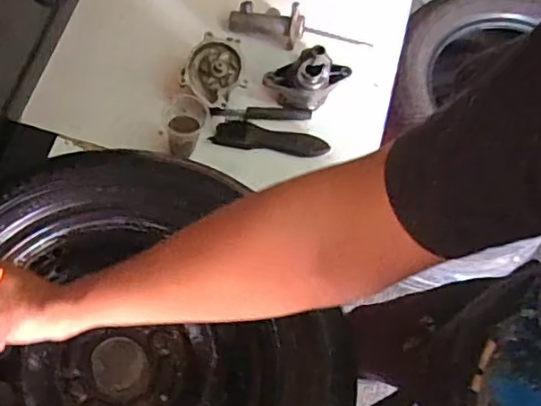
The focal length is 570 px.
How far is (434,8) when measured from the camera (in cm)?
134.3

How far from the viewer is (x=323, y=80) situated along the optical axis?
0.934 m

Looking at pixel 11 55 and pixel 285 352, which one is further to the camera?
pixel 11 55

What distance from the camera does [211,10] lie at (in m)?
1.030

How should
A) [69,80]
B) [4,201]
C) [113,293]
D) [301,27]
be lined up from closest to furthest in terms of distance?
[113,293] < [4,201] < [69,80] < [301,27]

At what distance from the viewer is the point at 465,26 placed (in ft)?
4.461

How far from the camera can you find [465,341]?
0.584 m

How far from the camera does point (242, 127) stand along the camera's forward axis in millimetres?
928

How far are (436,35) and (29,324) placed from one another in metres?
1.136

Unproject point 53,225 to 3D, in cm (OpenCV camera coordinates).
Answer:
(-26.0, 2.6, 65.0)

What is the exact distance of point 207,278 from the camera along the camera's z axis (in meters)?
0.421

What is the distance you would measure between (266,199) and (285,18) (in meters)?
0.666

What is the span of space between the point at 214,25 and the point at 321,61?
22.2 cm

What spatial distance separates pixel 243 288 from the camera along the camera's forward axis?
1.373 feet

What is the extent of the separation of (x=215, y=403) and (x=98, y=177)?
0.985 feet

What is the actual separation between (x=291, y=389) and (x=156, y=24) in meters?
0.662

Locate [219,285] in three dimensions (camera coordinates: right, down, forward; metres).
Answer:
(-0.038, 0.062, 0.422)

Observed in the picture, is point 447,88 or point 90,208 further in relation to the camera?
point 447,88

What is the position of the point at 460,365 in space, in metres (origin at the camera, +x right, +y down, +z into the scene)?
(0.179, 0.156, 0.568)

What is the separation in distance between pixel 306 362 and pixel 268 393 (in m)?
0.054

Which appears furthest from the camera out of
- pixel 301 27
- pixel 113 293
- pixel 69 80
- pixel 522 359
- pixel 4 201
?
pixel 301 27

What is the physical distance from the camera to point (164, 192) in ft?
2.243

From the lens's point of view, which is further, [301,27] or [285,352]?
[301,27]
